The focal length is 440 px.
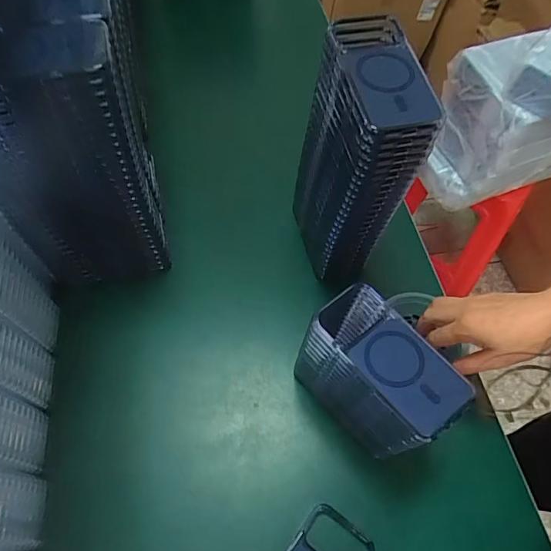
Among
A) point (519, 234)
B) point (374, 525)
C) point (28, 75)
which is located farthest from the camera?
point (519, 234)

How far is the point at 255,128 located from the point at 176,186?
0.905 feet

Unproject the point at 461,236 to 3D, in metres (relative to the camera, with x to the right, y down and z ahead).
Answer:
(0.730, -0.152, 1.787)

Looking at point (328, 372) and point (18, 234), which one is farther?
point (18, 234)

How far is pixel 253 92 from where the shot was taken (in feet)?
3.387

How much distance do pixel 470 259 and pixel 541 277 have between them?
41.8 centimetres

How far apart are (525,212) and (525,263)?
0.246m

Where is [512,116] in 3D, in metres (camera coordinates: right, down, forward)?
(0.446, -0.299, 0.877)

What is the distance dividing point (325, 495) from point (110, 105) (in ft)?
1.536

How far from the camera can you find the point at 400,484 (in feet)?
1.638

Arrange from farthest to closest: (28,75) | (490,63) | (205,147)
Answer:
1. (205,147)
2. (490,63)
3. (28,75)

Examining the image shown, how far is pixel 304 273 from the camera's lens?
0.668 meters

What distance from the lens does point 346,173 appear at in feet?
1.570

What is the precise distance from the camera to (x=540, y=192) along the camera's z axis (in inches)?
52.59

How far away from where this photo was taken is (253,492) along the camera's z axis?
1.599 feet

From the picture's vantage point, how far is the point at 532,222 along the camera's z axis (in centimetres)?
143.7

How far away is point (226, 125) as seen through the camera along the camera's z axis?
1117 millimetres

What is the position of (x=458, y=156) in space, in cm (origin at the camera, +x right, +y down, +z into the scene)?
(41.9, -27.1, 105.3)

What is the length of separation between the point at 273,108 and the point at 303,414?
78.4cm

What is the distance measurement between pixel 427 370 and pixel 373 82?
27.2 cm

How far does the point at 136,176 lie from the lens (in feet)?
1.668

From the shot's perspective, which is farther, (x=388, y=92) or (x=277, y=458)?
(x=277, y=458)

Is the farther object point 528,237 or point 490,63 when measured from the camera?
point 528,237
